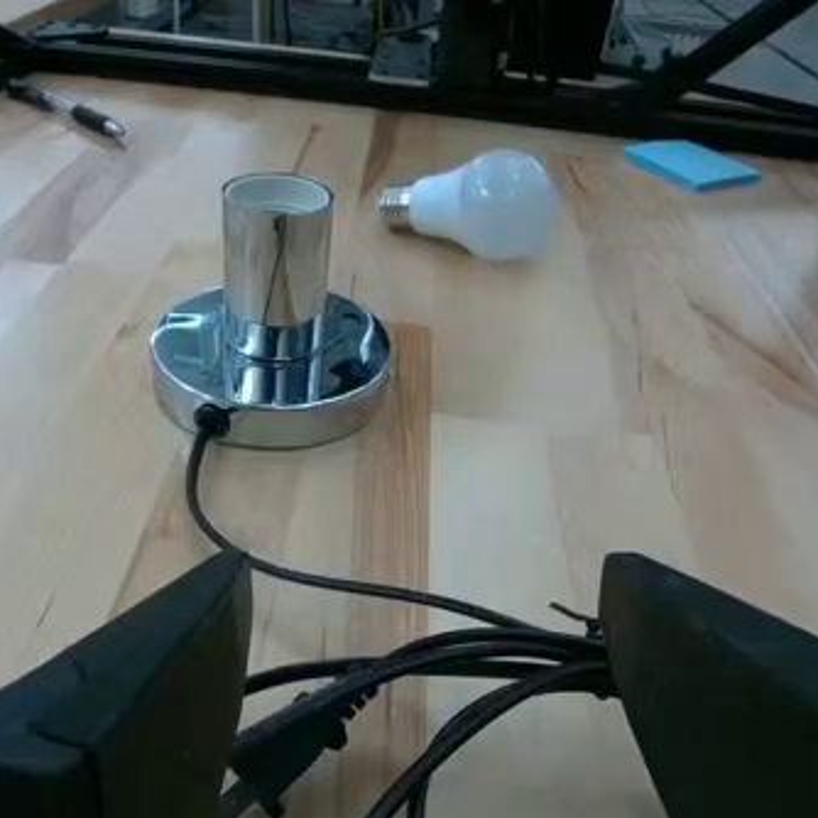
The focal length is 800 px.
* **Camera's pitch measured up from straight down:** 54 deg
